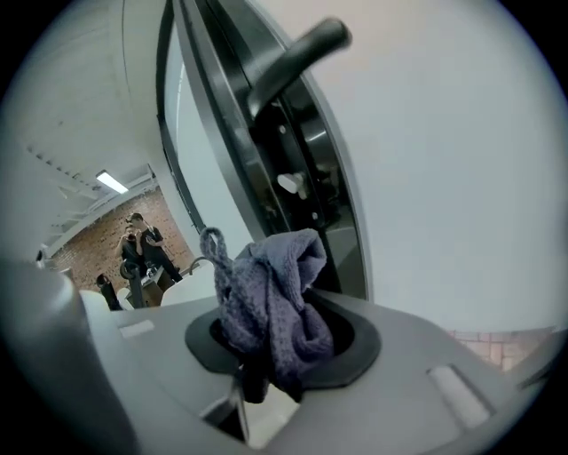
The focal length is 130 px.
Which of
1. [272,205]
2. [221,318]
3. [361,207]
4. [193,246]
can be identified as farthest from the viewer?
[193,246]

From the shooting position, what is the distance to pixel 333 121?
0.122m

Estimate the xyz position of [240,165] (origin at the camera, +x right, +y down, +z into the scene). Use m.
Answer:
(-0.068, -0.088, 0.191)

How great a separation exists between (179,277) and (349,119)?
3.158 meters

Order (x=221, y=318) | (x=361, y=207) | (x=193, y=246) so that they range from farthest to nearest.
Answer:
(x=193, y=246) > (x=361, y=207) > (x=221, y=318)

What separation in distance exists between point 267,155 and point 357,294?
10.53 inches

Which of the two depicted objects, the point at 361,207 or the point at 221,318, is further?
the point at 361,207

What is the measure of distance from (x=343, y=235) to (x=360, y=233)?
2.2cm

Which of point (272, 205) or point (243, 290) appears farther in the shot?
point (272, 205)

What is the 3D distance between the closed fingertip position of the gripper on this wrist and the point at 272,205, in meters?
0.118

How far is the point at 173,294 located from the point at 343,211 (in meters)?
1.815

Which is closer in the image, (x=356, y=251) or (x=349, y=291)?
(x=356, y=251)

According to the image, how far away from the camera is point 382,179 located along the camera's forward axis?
121 mm

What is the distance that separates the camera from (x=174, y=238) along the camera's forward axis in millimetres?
2684

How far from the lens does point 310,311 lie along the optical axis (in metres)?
0.076

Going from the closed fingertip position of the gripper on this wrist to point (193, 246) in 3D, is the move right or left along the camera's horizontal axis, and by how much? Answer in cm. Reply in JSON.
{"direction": "left", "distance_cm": 162.8}

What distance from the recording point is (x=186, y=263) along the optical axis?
278.7cm

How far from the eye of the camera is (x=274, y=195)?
0.181 meters

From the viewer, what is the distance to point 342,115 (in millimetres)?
114

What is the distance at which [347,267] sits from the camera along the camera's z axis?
0.631 ft

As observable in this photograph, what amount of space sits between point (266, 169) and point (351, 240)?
0.482 ft

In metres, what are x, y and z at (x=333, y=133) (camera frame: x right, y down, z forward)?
(0.054, -0.099, 0.128)

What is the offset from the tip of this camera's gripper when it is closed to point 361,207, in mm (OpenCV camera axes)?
(101, -72, 44)

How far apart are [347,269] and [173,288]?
1790 millimetres

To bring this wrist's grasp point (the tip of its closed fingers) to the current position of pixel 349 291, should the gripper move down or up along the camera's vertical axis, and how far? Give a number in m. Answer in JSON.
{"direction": "down", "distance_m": 0.071}

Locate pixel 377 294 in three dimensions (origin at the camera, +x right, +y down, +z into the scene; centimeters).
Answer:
(15.9, 12.2, 18.7)

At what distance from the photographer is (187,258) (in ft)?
9.224
